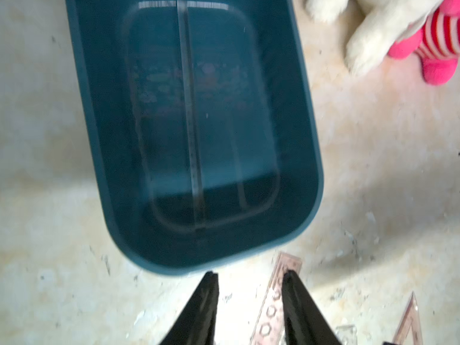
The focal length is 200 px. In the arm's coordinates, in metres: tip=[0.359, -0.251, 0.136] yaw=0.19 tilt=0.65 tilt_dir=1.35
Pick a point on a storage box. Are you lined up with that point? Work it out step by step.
Storage box: pixel (305, 117)
Spot straight below the gripper: (221, 234)
Error right in the picture: about 0.063 m
Error up in the picture: about 0.099 m
Picture right, in the arm's axes = (cos(yaw), sin(yaw)) = (cos(0.19), sin(0.19)) = (0.982, 0.189)
Picture up, in the arm's axes = (-sin(yaw), cos(yaw)) = (-0.189, 0.982)
Move = error right * picture right + error up * picture up = 0.063 * (0.982, 0.189) + 0.099 * (-0.189, 0.982) = (0.043, 0.109) m
Target = tip + move = (0.359, -0.251) + (0.043, 0.109) = (0.402, -0.142) m
Length of the move = sqrt(0.043^2 + 0.109^2) = 0.117 m
Lined up (within 0.02 m)? 0.117 >= 0.02, so no
